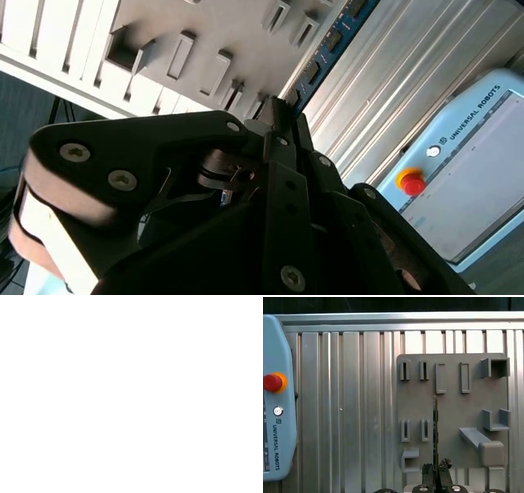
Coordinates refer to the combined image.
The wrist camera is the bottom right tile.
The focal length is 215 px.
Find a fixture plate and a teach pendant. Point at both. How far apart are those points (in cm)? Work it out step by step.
Fixture plate: pixel (451, 409), depth ≈ 40.4 cm
Teach pendant: pixel (266, 413), depth ≈ 37.1 cm
Difference across the image ≈ 33.0 cm
Depth difference = 40.4 − 37.1 = 3.3 cm
Straight-line distance = √(difference across the image² + depth difference²) = √(33.0² + 3.3²) = 33.2 cm
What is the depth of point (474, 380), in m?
0.405
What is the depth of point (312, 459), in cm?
40.6
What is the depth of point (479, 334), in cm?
41.4
